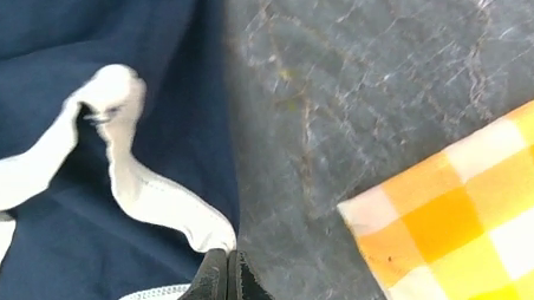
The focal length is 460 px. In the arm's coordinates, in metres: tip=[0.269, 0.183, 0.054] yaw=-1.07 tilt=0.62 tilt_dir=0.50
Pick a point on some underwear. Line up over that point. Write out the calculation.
Underwear: pixel (38, 44)
Where the gripper would land: (230, 231)
Error right in the picture ~ -0.071 m
Error up in the picture ~ 0.071 m
Picture right, in the arm's axes = (cos(yaw), sin(yaw)) = (cos(-1.07), sin(-1.07)) = (0.480, -0.877)
Picture up, in the arm's axes = (-sin(yaw), cos(yaw)) = (0.877, 0.480)
Move = error right * picture right + error up * picture up = -0.071 * (0.480, -0.877) + 0.071 * (0.877, 0.480) = (0.028, 0.096) m
New position = tip + move = (0.269, 0.183) + (0.028, 0.096) = (0.297, 0.279) m
Length of the move = sqrt(0.028**2 + 0.096**2) = 0.100 m
Lined up already (within 0.02 m)? 0.100 >= 0.02, so no
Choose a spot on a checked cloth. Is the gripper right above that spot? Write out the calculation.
Checked cloth: pixel (497, 220)
Where the gripper would land: (230, 231)
Error right in the picture ~ 0.104 m
Error up in the picture ~ 0.003 m
Picture right, in the arm's axes = (cos(yaw), sin(yaw)) = (cos(-1.07), sin(-1.07)) = (0.480, -0.877)
Picture up, in the arm's axes = (-sin(yaw), cos(yaw)) = (0.877, 0.480)
Move = error right * picture right + error up * picture up = 0.104 * (0.480, -0.877) + 0.003 * (0.877, 0.480) = (0.053, -0.090) m
New position = tip + move = (0.269, 0.183) + (0.053, -0.090) = (0.322, 0.093) m
Length of the move = sqrt(0.053**2 + (-0.090)**2) = 0.104 m
Lined up (within 0.02 m)? 0.104 >= 0.02, so no
